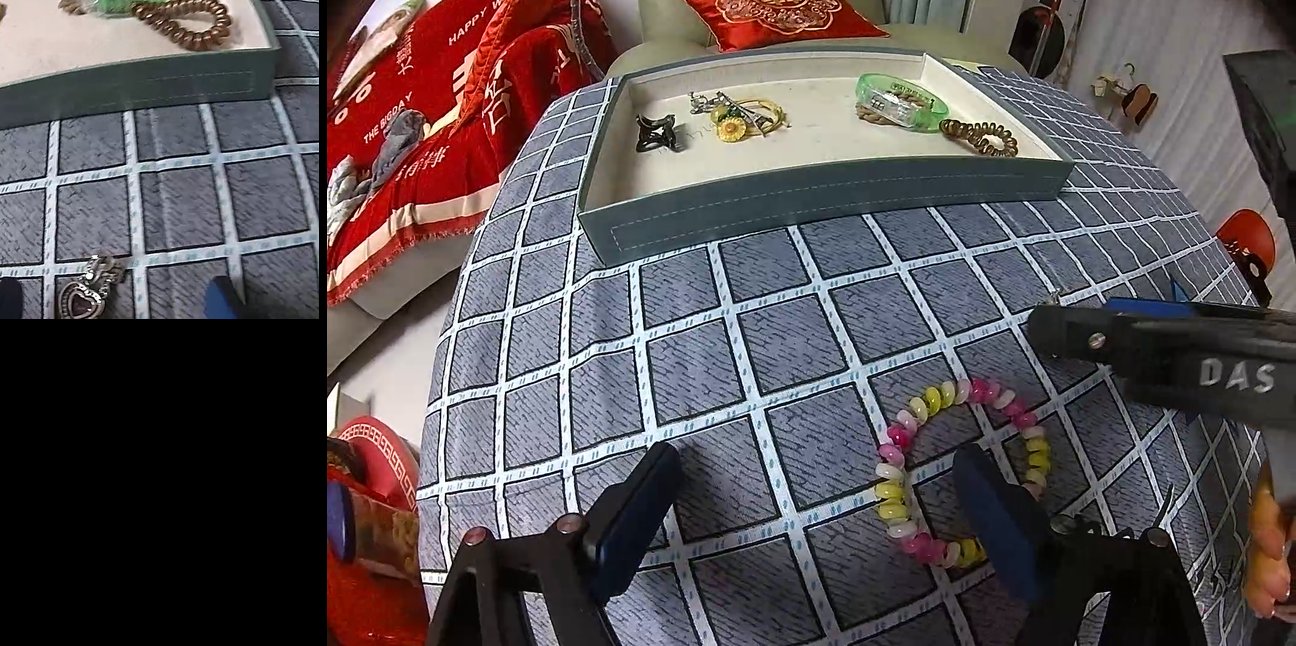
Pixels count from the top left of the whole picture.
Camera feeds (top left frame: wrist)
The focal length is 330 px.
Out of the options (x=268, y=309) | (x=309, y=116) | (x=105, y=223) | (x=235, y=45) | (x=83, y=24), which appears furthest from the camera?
(x=83, y=24)

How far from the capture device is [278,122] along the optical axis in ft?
0.525

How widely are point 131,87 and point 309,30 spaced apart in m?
0.138

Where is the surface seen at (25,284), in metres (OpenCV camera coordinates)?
(-0.057, 0.054, 0.127)

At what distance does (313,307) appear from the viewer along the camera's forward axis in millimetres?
116

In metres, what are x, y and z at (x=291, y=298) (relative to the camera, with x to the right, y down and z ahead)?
(0.055, 0.054, 0.118)

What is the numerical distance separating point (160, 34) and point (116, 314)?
0.516 ft

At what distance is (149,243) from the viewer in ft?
0.437

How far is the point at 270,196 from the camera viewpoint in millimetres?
140

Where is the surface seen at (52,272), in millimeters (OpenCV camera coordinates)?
(-45, 47, 129)

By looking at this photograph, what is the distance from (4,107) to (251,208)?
127mm

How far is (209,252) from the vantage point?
130 mm

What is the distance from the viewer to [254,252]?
12.9cm

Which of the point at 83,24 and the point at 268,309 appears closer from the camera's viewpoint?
the point at 268,309

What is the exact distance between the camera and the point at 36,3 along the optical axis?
0.753 ft

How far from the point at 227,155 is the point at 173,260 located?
0.055 meters

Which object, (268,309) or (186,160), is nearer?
(268,309)

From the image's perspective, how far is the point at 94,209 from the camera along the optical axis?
14.3 cm

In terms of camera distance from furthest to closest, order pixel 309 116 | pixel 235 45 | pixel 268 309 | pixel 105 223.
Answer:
1. pixel 235 45
2. pixel 309 116
3. pixel 105 223
4. pixel 268 309

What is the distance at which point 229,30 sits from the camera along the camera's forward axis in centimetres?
17.9

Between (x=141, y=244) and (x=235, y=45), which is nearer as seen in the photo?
(x=141, y=244)

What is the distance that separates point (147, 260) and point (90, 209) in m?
0.035

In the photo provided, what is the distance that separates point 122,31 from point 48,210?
0.121m
